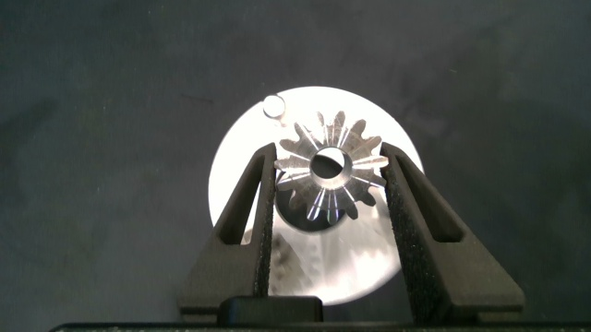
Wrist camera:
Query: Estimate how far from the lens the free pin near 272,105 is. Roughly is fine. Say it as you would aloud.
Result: one hundred seventy-seven millimetres
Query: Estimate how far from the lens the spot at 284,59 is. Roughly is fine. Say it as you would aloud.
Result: two hundred nine millimetres
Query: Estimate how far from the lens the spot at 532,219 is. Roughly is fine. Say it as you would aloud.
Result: one hundred eighty-two millimetres
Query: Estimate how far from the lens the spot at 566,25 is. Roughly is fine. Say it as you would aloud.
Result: one hundred eighty-nine millimetres
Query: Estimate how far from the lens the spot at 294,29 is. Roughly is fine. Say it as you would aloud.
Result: two hundred ten millimetres
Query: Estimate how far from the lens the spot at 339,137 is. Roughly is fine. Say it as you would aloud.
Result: one hundred ten millimetres
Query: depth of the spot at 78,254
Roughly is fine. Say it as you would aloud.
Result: two hundred nineteen millimetres
